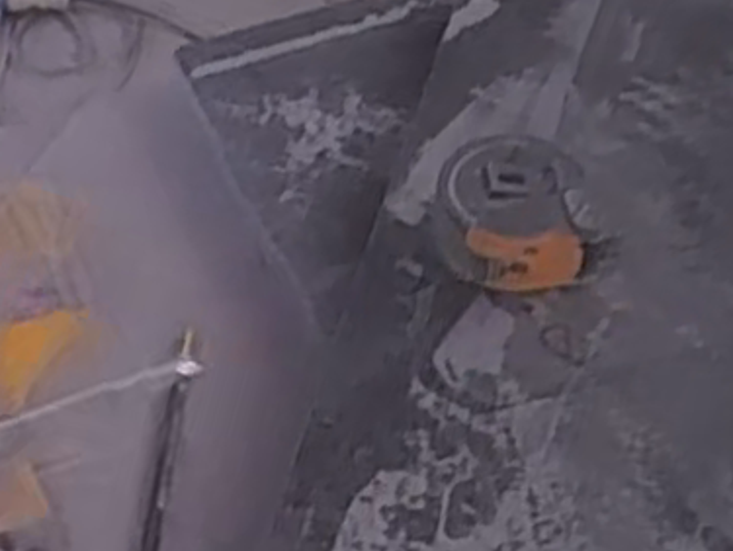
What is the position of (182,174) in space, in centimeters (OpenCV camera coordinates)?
(-9.5, -5.2, 70.7)

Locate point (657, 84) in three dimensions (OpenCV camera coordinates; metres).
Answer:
(0.150, -0.098, 0.699)

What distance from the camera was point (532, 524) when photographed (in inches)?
21.23

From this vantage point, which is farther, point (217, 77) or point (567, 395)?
point (217, 77)

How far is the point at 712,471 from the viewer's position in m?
0.553

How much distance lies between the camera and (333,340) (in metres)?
0.614

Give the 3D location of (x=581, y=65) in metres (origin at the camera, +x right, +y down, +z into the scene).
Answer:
(0.110, -0.108, 0.699)

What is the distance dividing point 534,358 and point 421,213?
99mm

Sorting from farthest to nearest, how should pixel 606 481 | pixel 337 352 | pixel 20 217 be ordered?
pixel 20 217 → pixel 337 352 → pixel 606 481

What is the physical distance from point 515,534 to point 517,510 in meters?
0.011

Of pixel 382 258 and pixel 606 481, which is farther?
pixel 382 258

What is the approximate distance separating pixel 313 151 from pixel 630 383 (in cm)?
21.4

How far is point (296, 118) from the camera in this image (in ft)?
2.346

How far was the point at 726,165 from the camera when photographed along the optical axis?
0.665 m

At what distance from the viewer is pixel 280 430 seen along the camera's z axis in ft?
1.910

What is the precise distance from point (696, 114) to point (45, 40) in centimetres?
146.9

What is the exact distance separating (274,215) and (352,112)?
0.262 ft

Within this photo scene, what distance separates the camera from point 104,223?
714mm

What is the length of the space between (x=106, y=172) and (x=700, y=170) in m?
0.306

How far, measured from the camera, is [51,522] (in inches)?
22.57

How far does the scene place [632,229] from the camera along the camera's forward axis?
0.634 meters

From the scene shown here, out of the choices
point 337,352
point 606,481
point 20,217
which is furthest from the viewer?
point 20,217
